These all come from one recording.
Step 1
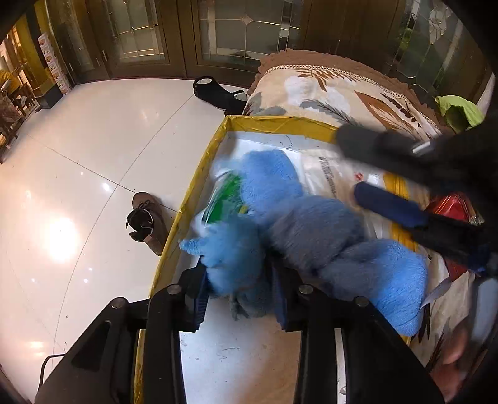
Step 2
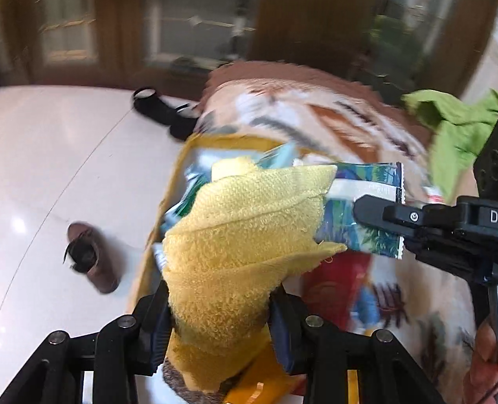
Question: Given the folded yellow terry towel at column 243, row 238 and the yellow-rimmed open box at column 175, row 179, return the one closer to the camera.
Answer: folded yellow terry towel

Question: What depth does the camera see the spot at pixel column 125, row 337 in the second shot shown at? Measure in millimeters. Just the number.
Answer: 60

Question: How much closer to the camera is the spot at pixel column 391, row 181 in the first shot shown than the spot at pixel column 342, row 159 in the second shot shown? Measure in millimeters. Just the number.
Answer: 198

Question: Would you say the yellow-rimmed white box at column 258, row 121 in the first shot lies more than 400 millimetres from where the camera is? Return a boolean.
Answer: false

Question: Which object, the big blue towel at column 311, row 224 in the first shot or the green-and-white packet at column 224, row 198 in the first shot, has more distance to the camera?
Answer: green-and-white packet

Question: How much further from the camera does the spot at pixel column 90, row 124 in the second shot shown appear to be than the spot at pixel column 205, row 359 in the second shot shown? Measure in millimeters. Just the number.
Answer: 781

